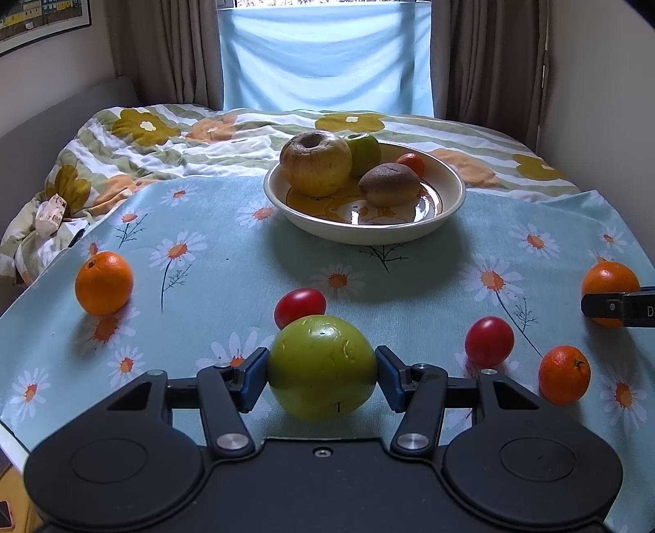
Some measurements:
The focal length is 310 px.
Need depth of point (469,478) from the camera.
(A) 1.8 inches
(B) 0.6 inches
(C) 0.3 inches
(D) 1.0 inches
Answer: A
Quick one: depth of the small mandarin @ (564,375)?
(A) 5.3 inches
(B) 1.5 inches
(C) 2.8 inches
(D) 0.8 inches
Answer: A
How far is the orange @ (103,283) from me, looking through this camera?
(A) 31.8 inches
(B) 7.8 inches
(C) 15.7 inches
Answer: B
